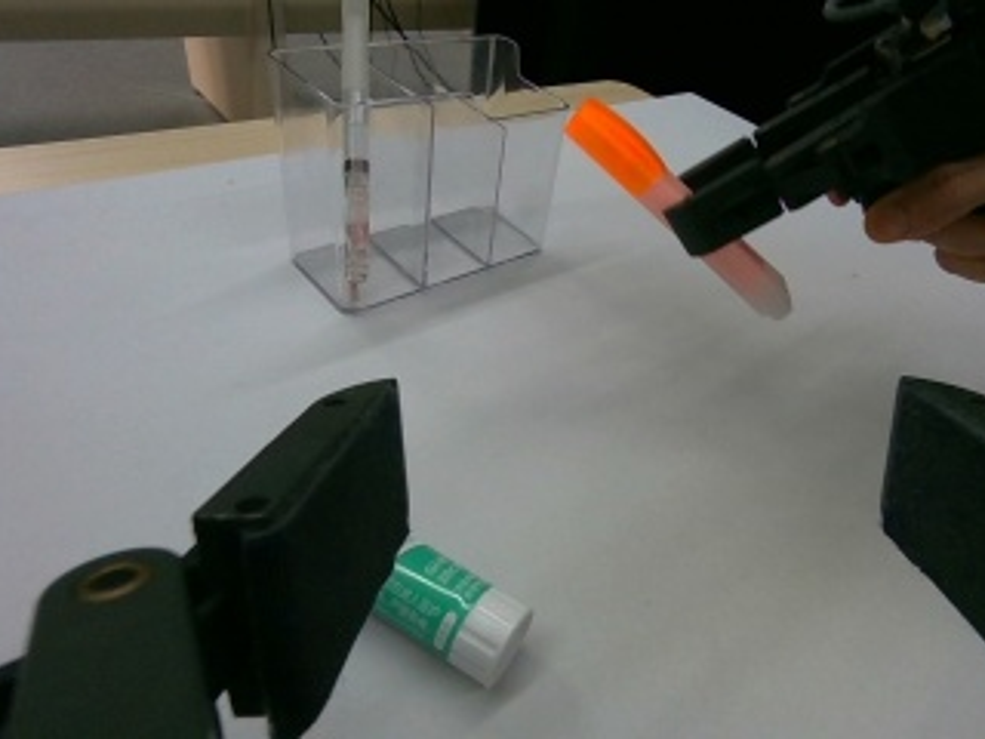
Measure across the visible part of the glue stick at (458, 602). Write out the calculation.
Real size: about 2.5 cm
Endpoints: (428, 651), (476, 576)
Apparent size = sqrt((476 - 428)^2 + (651 - 576)^2) = 89 px
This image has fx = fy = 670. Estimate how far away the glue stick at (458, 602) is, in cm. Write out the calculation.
Depth = focal length * real size / apparent size = 670 * 2.5 / 89 = 18.8 cm
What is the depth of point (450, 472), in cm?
25.8
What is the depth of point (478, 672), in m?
0.19
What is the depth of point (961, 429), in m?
0.08
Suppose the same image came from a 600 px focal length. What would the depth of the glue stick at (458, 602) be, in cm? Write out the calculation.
Depth = focal length * real size / apparent size = 600 * 2.5 / 89 = 16.9 cm
